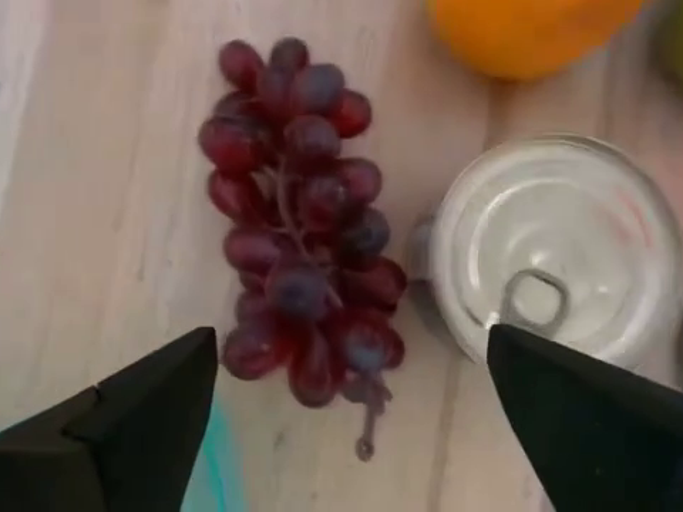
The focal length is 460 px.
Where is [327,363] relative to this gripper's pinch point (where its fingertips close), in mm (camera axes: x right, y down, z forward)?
(-7, 11, 25)

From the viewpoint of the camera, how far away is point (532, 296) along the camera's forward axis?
15.3 cm

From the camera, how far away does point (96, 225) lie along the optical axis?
0.570 ft

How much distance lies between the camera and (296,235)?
14.1cm

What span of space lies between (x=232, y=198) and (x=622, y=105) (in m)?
0.172

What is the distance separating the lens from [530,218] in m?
0.154

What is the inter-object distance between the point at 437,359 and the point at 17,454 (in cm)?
16.4

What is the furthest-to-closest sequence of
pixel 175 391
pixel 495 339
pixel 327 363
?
pixel 327 363 > pixel 495 339 > pixel 175 391

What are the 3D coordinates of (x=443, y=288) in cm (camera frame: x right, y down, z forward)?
(3.2, 1.0, 14.8)

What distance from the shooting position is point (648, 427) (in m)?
0.066

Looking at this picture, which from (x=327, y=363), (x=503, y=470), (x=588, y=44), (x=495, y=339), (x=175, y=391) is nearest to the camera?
(x=175, y=391)

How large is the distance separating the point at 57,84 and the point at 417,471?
0.690ft

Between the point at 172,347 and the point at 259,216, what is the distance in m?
0.064

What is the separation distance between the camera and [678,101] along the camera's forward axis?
209 millimetres

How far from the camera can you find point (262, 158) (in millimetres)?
146

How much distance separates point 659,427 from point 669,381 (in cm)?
17.0

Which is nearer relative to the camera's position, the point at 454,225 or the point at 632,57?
the point at 454,225

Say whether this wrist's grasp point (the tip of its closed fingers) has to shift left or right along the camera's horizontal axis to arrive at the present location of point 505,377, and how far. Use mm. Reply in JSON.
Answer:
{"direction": "right", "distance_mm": 33}

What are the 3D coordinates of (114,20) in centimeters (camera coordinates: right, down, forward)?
(-9.1, -9.5, 17.9)

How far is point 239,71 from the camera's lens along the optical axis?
0.173 m

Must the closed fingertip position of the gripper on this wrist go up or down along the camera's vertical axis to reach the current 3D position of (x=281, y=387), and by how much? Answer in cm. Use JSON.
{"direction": "down", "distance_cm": 3.1}

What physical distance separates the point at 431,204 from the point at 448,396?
0.078 meters

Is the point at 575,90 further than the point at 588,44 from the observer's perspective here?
Yes

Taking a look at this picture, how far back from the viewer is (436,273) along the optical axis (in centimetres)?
14.9

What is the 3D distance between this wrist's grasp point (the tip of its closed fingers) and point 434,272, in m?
0.050

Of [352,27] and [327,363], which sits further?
[352,27]

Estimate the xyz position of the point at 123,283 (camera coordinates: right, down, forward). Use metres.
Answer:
(-0.085, 0.011, 0.174)
